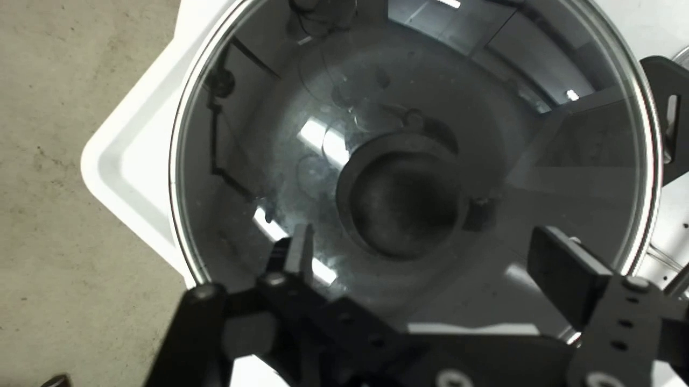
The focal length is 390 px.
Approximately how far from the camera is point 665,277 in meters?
0.303

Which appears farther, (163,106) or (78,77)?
(78,77)

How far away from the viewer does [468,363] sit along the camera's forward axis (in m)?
0.086

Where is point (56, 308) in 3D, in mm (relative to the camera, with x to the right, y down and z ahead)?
(-823, 326, 1127)

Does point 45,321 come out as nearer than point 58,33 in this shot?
No

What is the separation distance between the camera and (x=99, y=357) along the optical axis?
1141 mm

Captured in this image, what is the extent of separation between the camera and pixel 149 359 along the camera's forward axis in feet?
3.725

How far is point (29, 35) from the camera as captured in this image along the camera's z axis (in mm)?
1027

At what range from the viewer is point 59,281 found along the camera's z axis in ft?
3.661

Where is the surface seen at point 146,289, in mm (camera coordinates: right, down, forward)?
(-557, 267, 1107)

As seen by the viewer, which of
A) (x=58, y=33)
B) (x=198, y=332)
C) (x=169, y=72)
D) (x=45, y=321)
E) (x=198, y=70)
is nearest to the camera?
(x=198, y=332)

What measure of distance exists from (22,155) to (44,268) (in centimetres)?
31.8

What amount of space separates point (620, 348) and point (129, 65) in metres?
1.181

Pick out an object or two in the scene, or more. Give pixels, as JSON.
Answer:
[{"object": "knob", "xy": [407, 206]}]

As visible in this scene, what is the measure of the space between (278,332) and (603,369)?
0.261 feet

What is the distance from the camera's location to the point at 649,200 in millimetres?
184

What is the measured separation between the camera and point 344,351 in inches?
3.29

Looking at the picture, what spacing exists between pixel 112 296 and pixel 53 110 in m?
0.529
